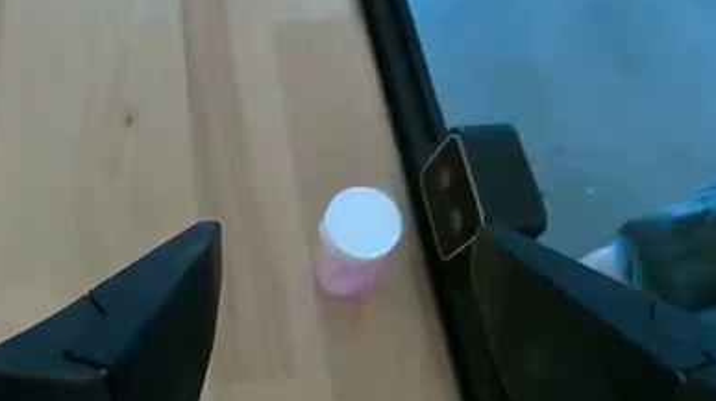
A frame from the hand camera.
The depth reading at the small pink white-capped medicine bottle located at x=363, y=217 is 21 centimeters.
